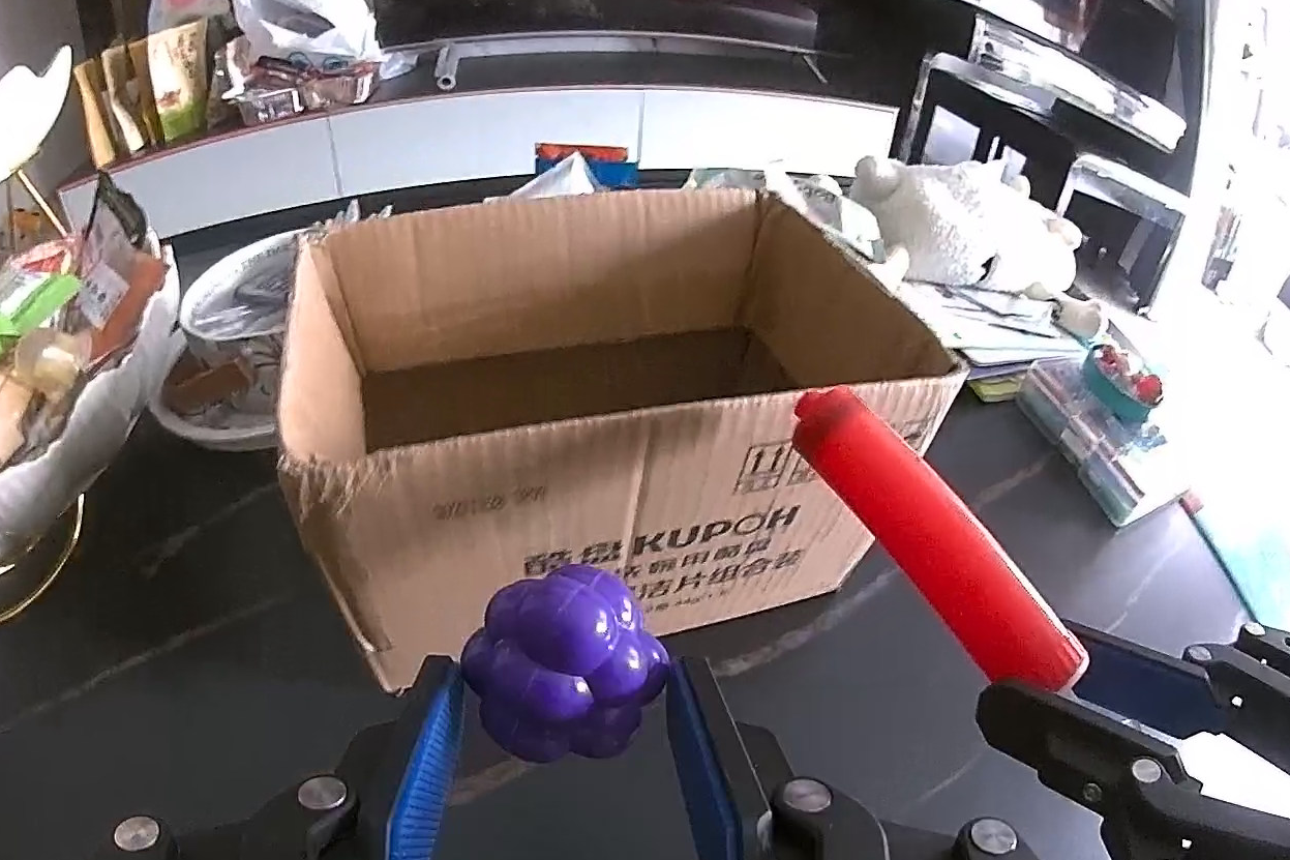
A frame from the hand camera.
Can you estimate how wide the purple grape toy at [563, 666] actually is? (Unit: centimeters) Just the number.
3.3
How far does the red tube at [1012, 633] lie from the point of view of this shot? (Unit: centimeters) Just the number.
11.9
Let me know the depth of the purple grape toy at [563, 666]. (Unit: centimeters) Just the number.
10.4
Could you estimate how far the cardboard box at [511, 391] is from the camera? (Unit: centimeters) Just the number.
31.8
